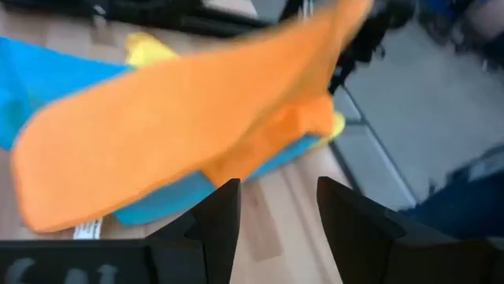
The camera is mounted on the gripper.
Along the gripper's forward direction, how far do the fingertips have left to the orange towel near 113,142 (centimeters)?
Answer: about 9.9 cm
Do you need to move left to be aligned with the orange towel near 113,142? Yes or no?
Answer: yes
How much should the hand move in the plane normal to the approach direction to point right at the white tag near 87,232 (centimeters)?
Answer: left 14.7 cm, then down 8.2 cm
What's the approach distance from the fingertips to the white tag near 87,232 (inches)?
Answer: about 2.9 in
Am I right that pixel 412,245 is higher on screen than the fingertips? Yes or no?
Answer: no
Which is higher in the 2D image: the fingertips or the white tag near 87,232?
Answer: the fingertips
